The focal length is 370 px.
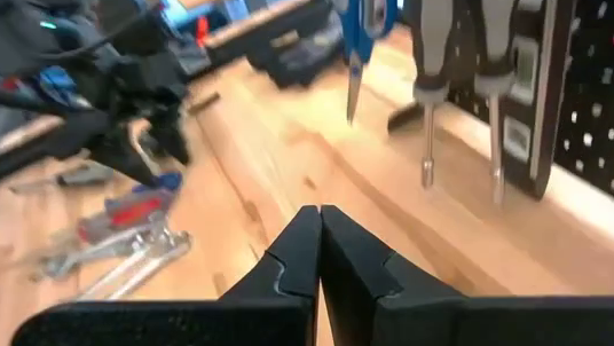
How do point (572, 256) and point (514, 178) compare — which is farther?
point (514, 178)

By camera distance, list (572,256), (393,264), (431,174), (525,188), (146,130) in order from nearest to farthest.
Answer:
(393,264) → (572,256) → (525,188) → (431,174) → (146,130)

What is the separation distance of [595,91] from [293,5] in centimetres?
61.5

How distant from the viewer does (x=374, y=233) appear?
333 millimetres

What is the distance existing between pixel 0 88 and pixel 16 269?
0.928 feet

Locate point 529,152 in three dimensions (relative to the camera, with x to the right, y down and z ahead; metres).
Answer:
(0.166, -0.015, 0.282)

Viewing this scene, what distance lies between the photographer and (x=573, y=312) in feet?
0.119

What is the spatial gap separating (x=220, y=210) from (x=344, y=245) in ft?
1.118

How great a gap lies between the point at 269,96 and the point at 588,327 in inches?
20.82

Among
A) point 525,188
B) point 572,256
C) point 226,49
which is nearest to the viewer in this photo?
point 572,256

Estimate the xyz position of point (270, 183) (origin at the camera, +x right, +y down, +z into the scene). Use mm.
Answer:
(-40, 12, 413)

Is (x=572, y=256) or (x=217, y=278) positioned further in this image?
(x=217, y=278)

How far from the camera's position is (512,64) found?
22.1 cm

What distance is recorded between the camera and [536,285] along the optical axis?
26.7cm

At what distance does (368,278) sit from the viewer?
2.59 inches

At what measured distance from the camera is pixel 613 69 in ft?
0.747

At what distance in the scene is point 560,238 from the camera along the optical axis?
28.4cm

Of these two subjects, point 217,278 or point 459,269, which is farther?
point 217,278

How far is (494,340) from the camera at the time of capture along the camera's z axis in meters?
0.037

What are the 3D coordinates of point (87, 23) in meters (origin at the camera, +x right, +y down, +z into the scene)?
(-0.234, -0.159, 0.381)

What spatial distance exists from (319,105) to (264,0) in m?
1.589

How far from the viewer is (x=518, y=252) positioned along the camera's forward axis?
0.939 ft

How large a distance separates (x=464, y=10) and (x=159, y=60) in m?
0.321
